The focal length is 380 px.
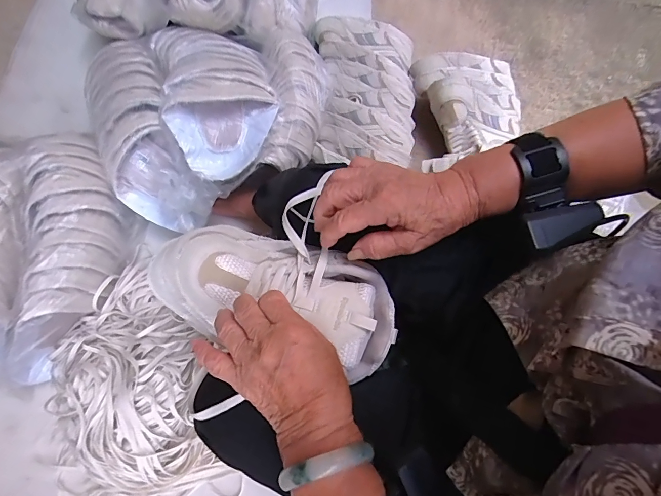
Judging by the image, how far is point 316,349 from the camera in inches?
10.79

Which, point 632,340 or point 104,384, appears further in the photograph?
point 104,384

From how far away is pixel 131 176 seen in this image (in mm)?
705

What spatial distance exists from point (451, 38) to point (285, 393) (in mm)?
1066

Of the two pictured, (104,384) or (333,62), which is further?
(333,62)

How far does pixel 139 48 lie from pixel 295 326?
747 millimetres

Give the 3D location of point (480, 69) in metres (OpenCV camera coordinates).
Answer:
(0.311, -0.371, 0.784)

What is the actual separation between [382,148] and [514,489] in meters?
0.580

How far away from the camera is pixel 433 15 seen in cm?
101.6

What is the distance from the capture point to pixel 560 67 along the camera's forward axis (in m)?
0.981

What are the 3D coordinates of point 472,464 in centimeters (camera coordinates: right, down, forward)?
(11.3, 17.1, 29.4)

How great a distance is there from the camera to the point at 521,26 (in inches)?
39.53

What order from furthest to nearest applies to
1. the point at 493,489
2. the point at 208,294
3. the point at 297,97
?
the point at 297,97 > the point at 208,294 > the point at 493,489

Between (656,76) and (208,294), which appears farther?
(656,76)

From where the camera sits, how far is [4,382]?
2.127 ft

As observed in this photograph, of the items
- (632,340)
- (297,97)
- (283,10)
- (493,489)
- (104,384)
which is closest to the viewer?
(632,340)

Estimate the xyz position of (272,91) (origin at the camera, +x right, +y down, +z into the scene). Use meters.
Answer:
(-0.106, -0.282, 0.685)

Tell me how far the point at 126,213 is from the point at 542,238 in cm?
70.5

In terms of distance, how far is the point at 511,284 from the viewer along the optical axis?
1.127ft

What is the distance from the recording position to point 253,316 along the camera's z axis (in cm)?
28.7

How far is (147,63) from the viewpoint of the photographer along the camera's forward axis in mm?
734

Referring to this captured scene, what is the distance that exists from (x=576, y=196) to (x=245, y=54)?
648mm

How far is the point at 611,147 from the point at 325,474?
0.311 metres
